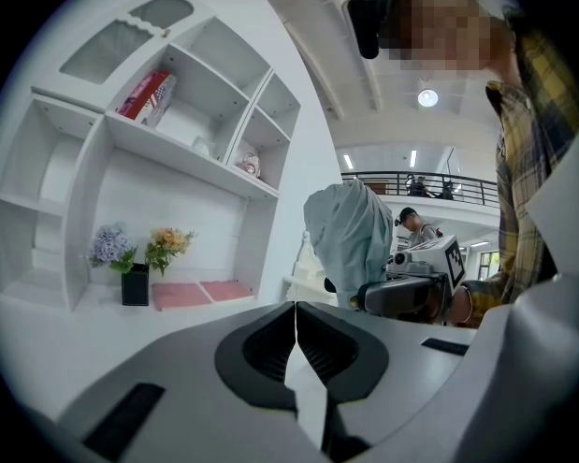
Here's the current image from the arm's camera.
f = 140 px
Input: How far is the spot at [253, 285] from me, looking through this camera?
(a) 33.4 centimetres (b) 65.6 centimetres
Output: b
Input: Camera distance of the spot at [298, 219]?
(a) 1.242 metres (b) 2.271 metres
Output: a
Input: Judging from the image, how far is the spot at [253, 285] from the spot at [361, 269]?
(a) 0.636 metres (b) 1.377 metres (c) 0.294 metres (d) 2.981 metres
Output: a
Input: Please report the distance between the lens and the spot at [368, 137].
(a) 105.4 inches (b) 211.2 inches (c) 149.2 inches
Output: c
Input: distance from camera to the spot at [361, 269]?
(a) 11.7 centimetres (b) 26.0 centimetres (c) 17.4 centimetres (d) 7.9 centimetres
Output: a
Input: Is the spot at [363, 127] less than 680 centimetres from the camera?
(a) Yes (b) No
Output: a
